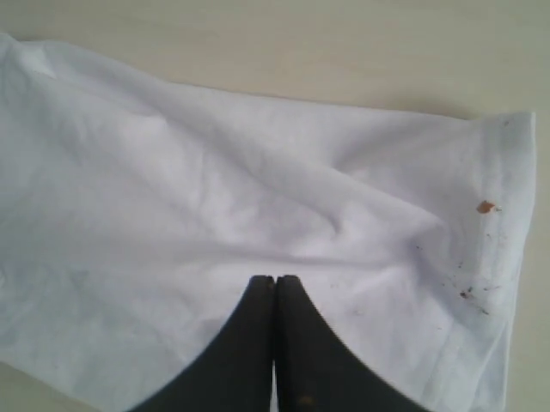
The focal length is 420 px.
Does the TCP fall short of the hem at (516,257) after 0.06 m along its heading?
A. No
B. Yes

B

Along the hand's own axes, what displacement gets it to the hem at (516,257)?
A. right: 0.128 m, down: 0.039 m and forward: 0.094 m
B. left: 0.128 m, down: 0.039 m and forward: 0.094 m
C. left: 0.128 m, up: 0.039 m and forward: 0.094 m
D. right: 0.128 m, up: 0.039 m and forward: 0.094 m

A

